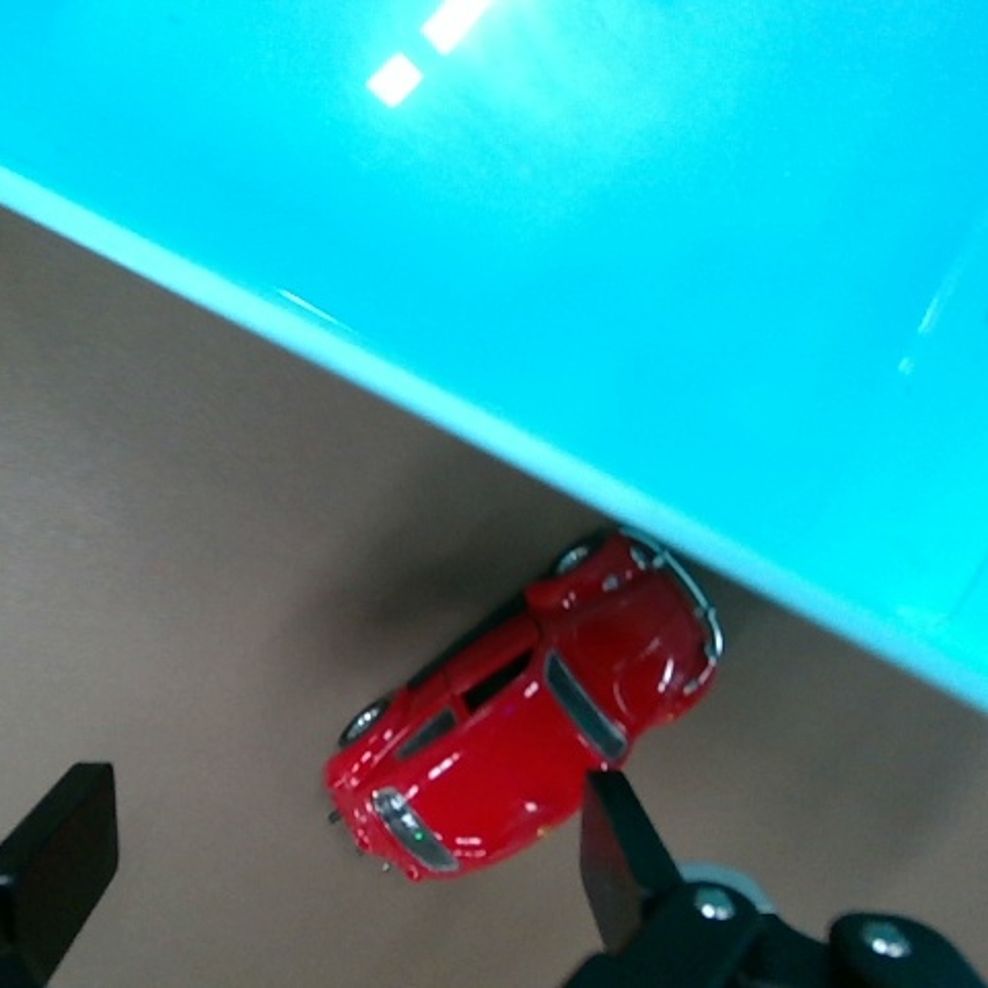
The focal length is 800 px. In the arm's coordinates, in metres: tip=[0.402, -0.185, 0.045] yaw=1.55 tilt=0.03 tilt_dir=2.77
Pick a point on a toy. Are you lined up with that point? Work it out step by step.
Toy: pixel (455, 770)
Where the gripper would land: (366, 692)
Gap right in the picture: about 0.022 m
Gap up in the picture: about -0.009 m
Picture right, in the arm's axes = (cos(yaw), sin(yaw)) = (cos(1.55), sin(1.55)) = (0.021, 1.000)
Picture up, in the arm's axes = (-sin(yaw), cos(yaw)) = (-1.000, 0.021)
Move = gap right * picture right + gap up * picture up = 0.022 * (0.021, 1.000) + (-0.009) * (-1.000, 0.021) = (0.009, 0.022) m
Goal = tip + move = (0.402, -0.185) + (0.009, 0.022) = (0.411, -0.163) m
Distance to move = sqrt(0.009^2 + 0.022^2) = 0.024 m
Lined up (within 0.02 m)? 0.024 >= 0.02, so no
